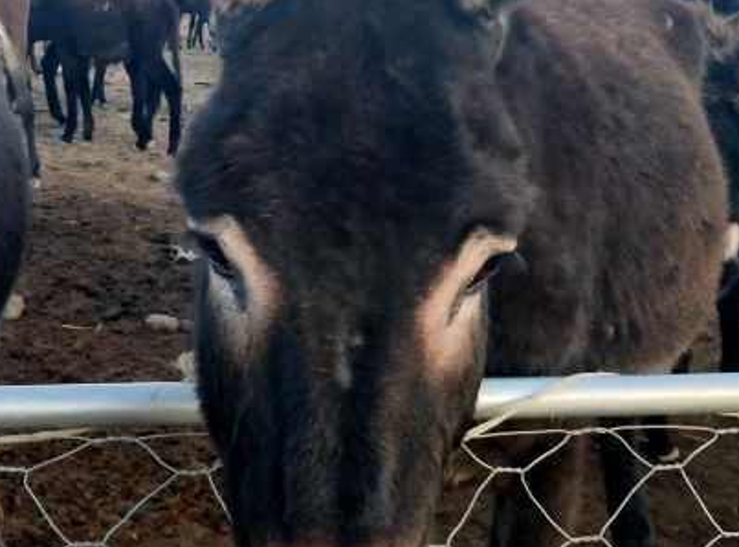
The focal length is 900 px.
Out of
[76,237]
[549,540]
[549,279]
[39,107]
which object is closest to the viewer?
[549,279]

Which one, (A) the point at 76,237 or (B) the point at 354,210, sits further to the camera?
(A) the point at 76,237

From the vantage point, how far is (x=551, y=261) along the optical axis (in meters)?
2.32

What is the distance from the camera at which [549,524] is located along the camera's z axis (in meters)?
2.73

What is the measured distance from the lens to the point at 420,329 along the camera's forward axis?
1.48 meters

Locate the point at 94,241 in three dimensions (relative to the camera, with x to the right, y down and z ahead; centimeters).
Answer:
(-250, -28, 796)

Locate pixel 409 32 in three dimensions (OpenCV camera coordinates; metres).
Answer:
(0.07, -0.44, 1.64)

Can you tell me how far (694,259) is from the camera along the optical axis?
3354mm

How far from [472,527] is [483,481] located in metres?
2.14

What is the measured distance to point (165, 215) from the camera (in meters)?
8.94

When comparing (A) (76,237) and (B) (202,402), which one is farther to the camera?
(A) (76,237)

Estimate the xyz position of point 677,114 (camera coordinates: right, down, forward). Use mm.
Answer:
(1074, -575, 3428)

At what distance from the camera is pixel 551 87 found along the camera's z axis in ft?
8.41

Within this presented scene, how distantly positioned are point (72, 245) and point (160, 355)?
2388 mm

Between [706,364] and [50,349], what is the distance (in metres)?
4.50

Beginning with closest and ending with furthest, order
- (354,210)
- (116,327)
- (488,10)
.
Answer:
(354,210), (488,10), (116,327)

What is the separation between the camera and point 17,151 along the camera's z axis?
4.11m

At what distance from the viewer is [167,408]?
1605mm

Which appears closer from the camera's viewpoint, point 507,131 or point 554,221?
point 507,131

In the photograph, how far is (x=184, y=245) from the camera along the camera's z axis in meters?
1.64

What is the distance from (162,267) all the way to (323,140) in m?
6.26

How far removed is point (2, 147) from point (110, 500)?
1.77 metres

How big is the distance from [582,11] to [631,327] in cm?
116
